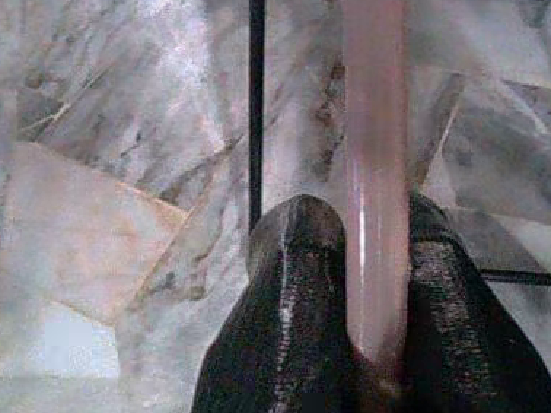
Input: At what distance from the camera does pixel (257, 153) appear? Roughly is fine.
Output: 0.73 meters
Input: Which is nearer to the camera, would you say: pixel (50, 51) or pixel (139, 285)?
Output: pixel (139, 285)
Input: Please report the distance between the lens and pixel (98, 194). Roughly is fine.
Output: 0.92 meters
Input: Work out how far pixel (24, 330) is from the camera's viewpoint. Roughly is fine.
Output: 0.81 meters
Input: What's the camera depth reading for pixel (228, 113)? Roughly is fine.
Output: 1.00 meters
Input: Compute the depth of pixel (201, 72) in camera coordinates. Roughly is fine.
Output: 1.05 meters
Input: What is the direct line distance between pixel (201, 72) and pixel (139, 285)? Roughly is fine.
Output: 0.41 meters
